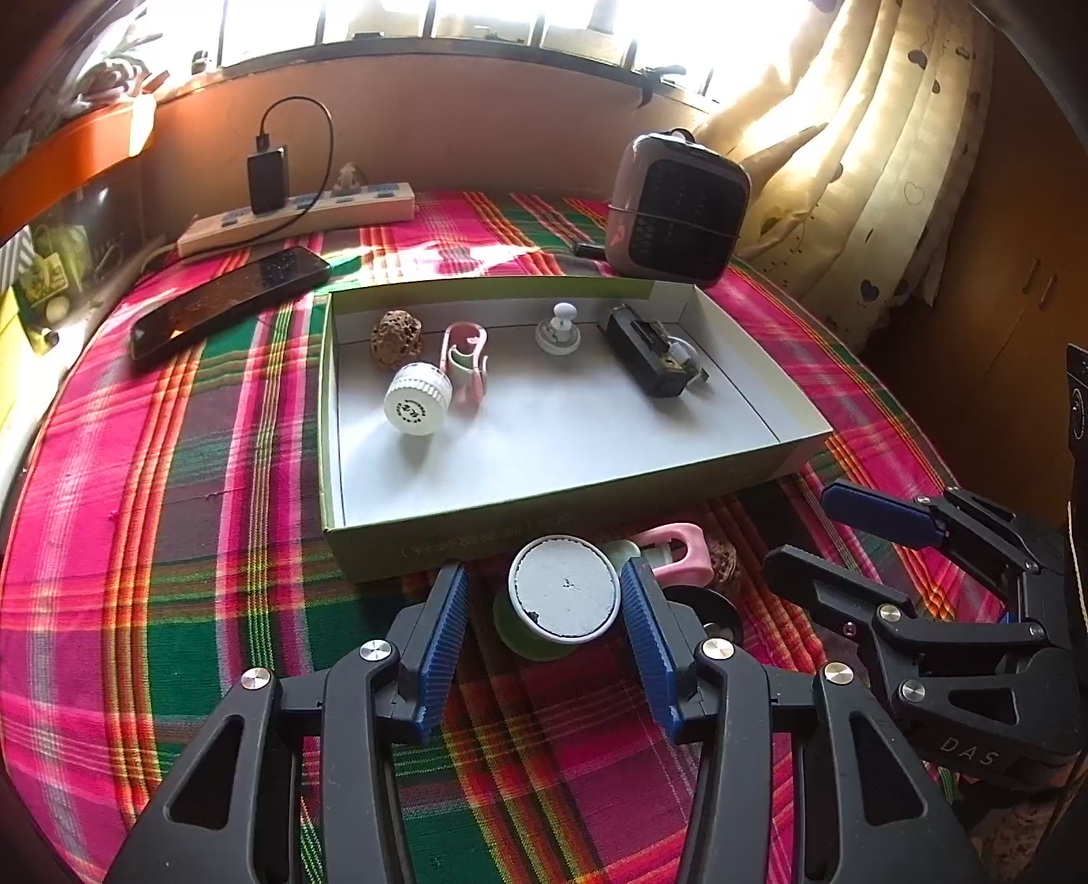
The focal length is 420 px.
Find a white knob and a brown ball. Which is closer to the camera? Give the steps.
White knob: at (559, 330), depth ≈ 22.2 cm
Brown ball: at (396, 332), depth ≈ 18.3 cm
Depths: 18.3 < 22.2
Answer: brown ball
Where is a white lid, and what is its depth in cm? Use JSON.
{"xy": [562, 589], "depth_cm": 11.6}
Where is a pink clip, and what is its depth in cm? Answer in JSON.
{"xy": [674, 553], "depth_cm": 13.3}
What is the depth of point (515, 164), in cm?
46.4
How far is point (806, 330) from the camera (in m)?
0.374
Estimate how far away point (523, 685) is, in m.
0.124
